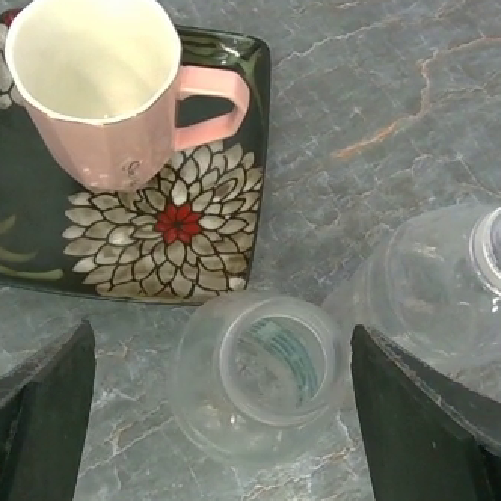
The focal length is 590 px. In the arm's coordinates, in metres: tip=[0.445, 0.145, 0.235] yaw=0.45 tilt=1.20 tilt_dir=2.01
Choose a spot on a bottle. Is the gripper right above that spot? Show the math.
Bottle: at (461, 287)
Spot straight below the gripper: (216, 414)
Gap right in the picture ≈ 0.081 m
Gap up in the picture ≈ 0.026 m
Picture right, in the arm's axes = (cos(yaw), sin(yaw)) = (cos(0.45), sin(0.45)) = (0.900, 0.435)
Picture up, in the arm's axes = (-sin(yaw), cos(yaw)) = (-0.435, 0.900)
Move = gap right × picture right + gap up × picture up = 0.081 × (0.900, 0.435) + 0.026 × (-0.435, 0.900) = (0.062, 0.059) m
Goal = tip + move = (0.445, 0.145) + (0.062, 0.059) = (0.507, 0.204) m
Length of the move = √(0.062² + 0.059²) = 0.086 m
Lined up (within 0.02 m)? 0.086 ≥ 0.02, so no
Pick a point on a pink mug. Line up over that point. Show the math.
Pink mug: at (101, 80)
Spot straight below the gripper: (216, 414)
Gap right in the picture ≈ -0.062 m
Gap up in the picture ≈ 0.166 m
Picture right, in the arm's axes = (cos(yaw), sin(yaw)) = (cos(0.45), sin(0.45)) = (0.900, 0.435)
Picture up, in the arm's axes = (-sin(yaw), cos(yaw)) = (-0.435, 0.900)
Move = gap right × picture right + gap up × picture up = -0.062 × (0.900, 0.435) + 0.166 × (-0.435, 0.900) = (-0.128, 0.122) m
Goal = tip + move = (0.445, 0.145) + (-0.128, 0.122) = (0.317, 0.267) m
Length of the move = √((-0.128)² + 0.122²) = 0.177 m
Already lined up (within 0.02 m)? 0.177 ≥ 0.02, so no
